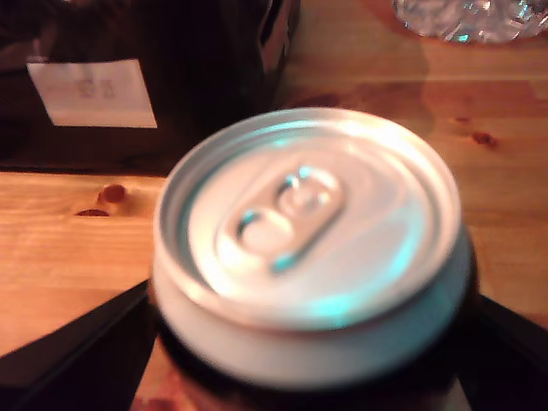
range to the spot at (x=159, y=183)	27 centimetres
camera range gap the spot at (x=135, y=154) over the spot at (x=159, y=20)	5 centimetres
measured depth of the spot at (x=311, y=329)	6 centimetres
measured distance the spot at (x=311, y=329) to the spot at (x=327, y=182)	3 centimetres
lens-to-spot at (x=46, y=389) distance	8 centimetres
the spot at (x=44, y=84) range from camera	24 centimetres
